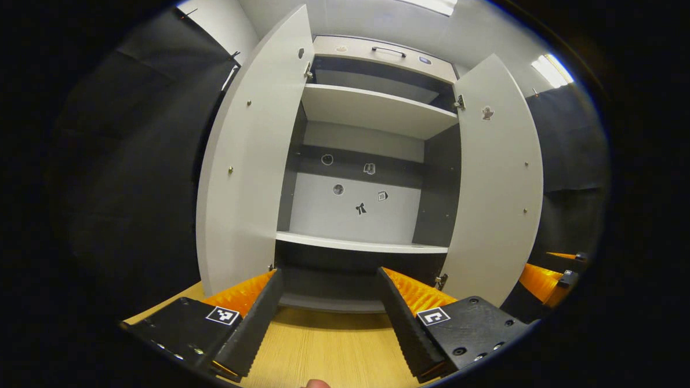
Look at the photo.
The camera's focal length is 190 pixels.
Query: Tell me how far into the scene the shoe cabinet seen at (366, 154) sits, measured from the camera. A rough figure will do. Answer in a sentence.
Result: The depth of the shoe cabinet seen at (366, 154) is 64 centimeters.
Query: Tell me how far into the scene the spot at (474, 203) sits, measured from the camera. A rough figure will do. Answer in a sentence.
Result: The depth of the spot at (474, 203) is 34 centimeters.
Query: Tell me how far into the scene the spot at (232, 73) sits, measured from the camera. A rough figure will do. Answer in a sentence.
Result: The depth of the spot at (232, 73) is 69 centimeters.
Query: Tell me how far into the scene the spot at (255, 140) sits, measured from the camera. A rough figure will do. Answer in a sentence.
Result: The depth of the spot at (255, 140) is 21 centimeters.
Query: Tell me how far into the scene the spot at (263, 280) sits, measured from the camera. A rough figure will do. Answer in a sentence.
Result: The depth of the spot at (263, 280) is 12 centimeters.
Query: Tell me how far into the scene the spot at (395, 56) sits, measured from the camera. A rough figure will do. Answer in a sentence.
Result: The depth of the spot at (395, 56) is 38 centimeters.
